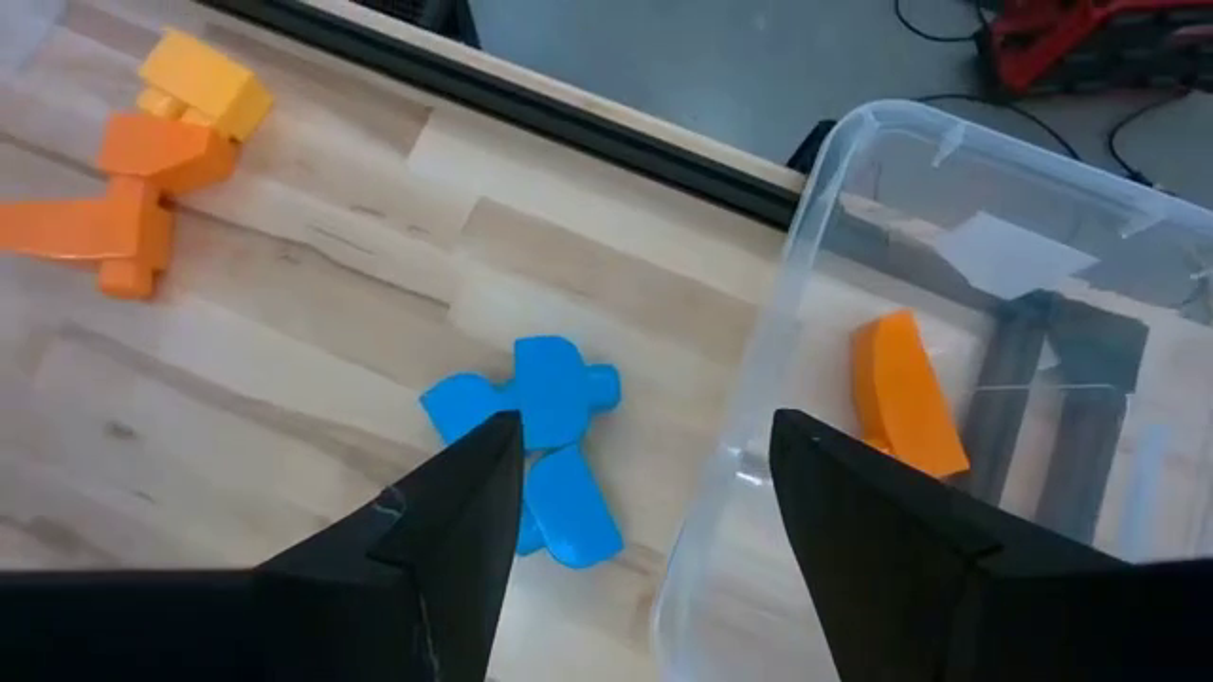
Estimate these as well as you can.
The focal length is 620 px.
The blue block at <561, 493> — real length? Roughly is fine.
roughly 6 cm
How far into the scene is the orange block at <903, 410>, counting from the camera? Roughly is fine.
roughly 35 cm
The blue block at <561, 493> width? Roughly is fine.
roughly 4 cm
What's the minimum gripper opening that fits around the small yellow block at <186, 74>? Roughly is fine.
roughly 5 cm
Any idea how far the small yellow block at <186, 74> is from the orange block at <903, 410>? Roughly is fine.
roughly 48 cm
